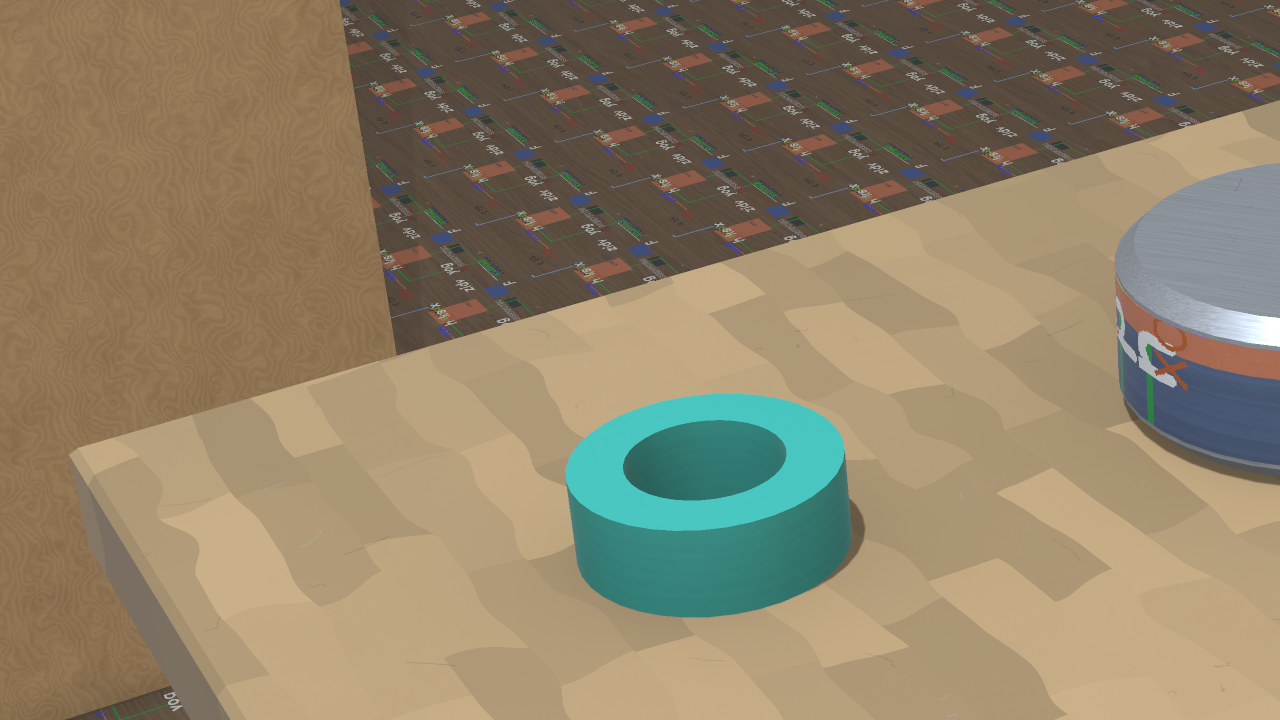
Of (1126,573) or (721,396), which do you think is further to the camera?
(721,396)

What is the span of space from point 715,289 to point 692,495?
0.333 ft

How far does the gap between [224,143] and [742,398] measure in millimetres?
1600

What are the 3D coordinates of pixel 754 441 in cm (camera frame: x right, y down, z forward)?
(2.3, 1.6, 57.5)

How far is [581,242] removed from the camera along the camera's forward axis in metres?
2.985

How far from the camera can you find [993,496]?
0.576 m

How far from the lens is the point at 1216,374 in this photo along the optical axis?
56.3 centimetres

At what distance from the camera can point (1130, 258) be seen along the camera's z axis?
23.14 inches

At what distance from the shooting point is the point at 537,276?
2.922 m

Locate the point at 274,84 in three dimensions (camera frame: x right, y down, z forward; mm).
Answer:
(-270, -204, 2140)

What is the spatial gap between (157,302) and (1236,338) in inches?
66.09

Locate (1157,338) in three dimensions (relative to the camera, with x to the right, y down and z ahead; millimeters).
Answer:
(102, -4, 573)

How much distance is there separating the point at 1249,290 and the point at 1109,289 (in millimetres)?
87

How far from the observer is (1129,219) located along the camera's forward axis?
0.685m

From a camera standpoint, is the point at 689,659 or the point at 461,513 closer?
the point at 689,659

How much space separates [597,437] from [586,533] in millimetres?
28

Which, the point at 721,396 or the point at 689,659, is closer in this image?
the point at 689,659

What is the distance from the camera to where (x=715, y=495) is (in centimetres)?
58.4

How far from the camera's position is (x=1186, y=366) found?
568mm

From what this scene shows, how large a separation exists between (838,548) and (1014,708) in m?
0.061

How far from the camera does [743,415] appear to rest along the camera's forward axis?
577 millimetres
